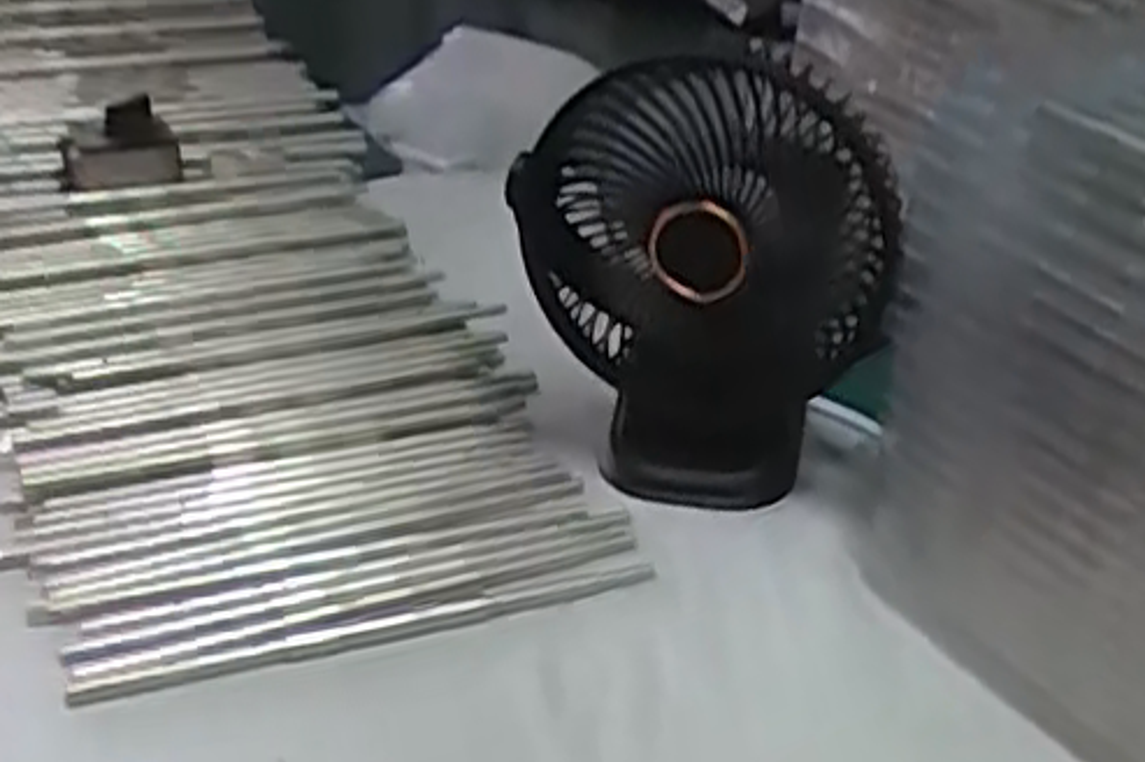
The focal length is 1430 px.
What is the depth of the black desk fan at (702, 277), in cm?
57.7
